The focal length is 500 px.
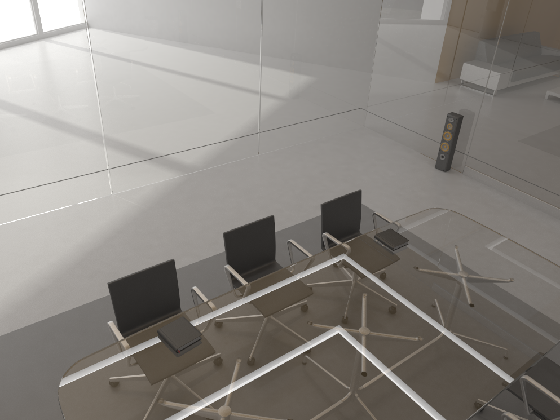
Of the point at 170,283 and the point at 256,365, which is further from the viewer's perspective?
the point at 170,283

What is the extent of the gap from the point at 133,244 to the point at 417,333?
2775 millimetres

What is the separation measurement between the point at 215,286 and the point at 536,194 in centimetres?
365

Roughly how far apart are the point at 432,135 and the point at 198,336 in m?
4.66

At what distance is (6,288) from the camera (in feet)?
13.1

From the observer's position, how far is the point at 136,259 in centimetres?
438

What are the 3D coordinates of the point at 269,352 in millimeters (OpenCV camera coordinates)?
(-53, 741, 2605)

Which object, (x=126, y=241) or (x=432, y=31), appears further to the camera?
(x=432, y=31)

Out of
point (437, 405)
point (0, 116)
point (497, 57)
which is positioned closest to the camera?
point (437, 405)

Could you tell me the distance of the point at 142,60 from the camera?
15.9ft

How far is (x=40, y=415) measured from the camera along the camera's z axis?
303cm

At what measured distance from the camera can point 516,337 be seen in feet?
9.10

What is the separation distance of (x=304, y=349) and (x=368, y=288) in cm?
66

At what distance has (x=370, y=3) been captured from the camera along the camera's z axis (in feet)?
20.6

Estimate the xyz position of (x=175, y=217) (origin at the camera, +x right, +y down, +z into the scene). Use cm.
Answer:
(-104, 8, 497)

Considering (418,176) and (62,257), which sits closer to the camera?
(62,257)

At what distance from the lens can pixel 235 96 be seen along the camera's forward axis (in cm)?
568

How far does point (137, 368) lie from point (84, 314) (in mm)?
1510

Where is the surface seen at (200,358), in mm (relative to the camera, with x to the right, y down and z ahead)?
(-405, 758, 2545)

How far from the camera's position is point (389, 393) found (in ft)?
7.92

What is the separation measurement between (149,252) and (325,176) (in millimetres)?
2335

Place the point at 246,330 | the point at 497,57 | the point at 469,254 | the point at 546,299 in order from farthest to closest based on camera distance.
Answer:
the point at 497,57 > the point at 469,254 > the point at 546,299 > the point at 246,330

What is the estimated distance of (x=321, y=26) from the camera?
597 cm
